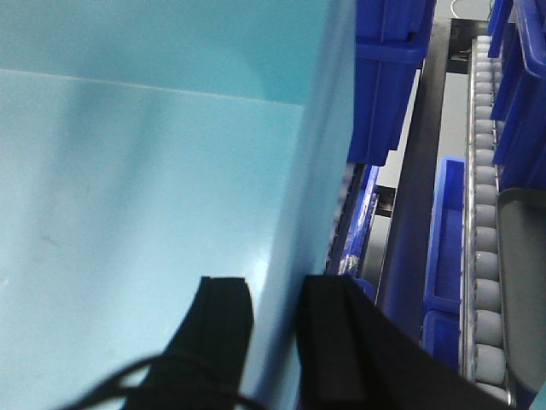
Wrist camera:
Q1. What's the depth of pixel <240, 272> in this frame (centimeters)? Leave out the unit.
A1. 23.4

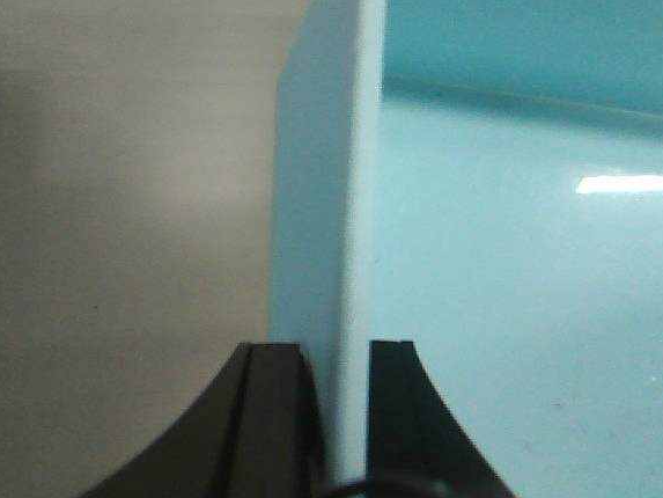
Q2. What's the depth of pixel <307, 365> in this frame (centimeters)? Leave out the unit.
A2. 11.0

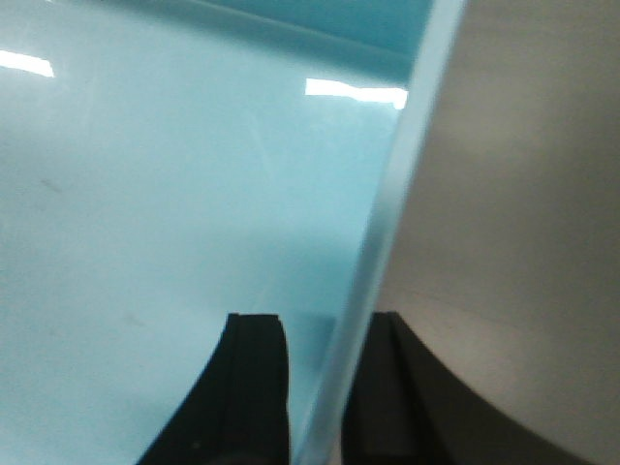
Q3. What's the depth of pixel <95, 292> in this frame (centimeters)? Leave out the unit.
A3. 19.4

